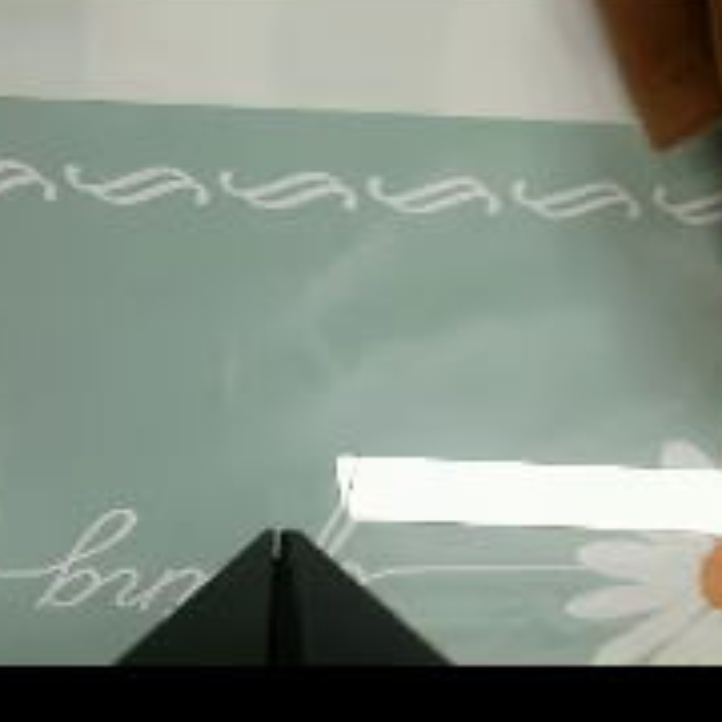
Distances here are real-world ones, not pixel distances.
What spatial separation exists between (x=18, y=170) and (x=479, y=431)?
151 millimetres

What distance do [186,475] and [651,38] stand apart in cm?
17.0

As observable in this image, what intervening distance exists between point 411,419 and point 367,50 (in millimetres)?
107

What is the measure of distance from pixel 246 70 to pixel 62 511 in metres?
0.140

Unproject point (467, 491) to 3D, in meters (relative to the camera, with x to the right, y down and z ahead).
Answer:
(0.033, 0.041, 0.292)

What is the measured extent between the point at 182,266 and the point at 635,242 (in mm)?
123

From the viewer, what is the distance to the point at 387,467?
282 mm

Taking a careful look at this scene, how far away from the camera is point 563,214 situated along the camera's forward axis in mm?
252

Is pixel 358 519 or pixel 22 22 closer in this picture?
pixel 22 22

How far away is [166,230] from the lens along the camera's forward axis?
234 mm

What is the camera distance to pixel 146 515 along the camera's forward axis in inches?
10.84

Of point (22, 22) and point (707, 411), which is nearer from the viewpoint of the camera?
point (22, 22)

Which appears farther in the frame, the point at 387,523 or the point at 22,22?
the point at 387,523

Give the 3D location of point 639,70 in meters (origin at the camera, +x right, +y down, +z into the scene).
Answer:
(0.068, -0.071, 0.235)

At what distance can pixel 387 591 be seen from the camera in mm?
307

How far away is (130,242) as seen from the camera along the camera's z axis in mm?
234

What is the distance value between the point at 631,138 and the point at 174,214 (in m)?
0.119

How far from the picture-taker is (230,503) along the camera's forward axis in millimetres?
279

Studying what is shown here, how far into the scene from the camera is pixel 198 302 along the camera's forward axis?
24.6cm

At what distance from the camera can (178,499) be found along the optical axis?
0.275 metres

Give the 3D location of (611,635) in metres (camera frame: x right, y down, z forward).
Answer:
(0.088, 0.098, 0.335)
